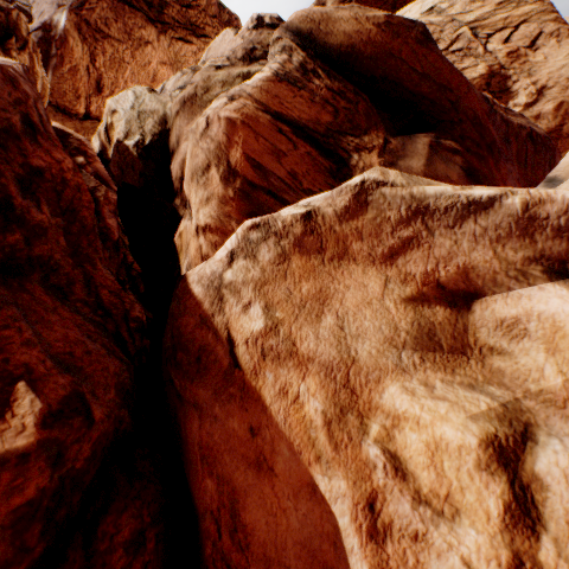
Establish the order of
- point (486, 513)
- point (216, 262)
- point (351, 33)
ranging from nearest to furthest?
1. point (486, 513)
2. point (216, 262)
3. point (351, 33)

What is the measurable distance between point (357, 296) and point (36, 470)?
391cm

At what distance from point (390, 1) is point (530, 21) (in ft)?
89.2

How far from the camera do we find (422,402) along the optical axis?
4.34 meters

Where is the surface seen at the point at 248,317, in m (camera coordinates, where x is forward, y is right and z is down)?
(5.23, -0.51, 0.45)

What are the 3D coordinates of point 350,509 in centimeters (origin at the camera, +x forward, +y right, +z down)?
(431, 72, 250)

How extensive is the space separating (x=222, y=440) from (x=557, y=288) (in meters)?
4.23

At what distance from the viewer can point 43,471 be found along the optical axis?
3371 mm

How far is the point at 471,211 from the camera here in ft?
14.6

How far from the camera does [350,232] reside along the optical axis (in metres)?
5.25

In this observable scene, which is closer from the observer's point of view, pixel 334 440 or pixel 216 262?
pixel 334 440

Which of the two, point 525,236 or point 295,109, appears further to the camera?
point 295,109

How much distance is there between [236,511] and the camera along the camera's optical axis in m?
4.74

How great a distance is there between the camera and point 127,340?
6.52m

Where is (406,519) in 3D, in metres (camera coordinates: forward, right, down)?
(4.04, 1.25, 2.44)

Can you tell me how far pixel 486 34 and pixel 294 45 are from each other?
32.1 meters

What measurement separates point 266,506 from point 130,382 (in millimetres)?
2484

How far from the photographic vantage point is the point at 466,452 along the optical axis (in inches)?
158

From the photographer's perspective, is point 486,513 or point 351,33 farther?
point 351,33

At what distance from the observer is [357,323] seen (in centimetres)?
498

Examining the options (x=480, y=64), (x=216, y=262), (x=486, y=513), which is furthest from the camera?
(x=480, y=64)

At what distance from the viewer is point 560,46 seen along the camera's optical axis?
3173cm

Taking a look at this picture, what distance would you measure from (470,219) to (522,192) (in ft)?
1.85
